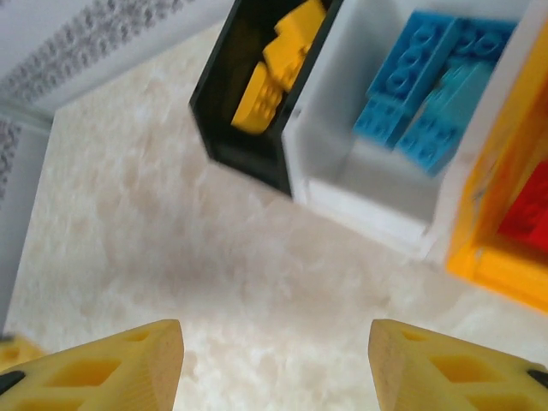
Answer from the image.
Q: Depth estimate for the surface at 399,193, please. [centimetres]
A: 25.6 centimeters.
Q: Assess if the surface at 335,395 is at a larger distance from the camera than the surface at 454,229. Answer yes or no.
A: Yes.
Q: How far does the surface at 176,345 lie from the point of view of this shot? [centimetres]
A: 9.0 centimeters.
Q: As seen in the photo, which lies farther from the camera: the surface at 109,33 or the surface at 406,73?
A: The surface at 109,33.
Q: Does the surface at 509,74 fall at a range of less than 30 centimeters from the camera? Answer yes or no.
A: Yes.
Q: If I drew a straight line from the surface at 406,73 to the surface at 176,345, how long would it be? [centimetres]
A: 22.2 centimeters.
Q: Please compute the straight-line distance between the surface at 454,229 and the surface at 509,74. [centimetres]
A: 7.9 centimeters.
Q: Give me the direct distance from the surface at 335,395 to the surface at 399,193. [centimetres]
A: 16.0 centimeters.
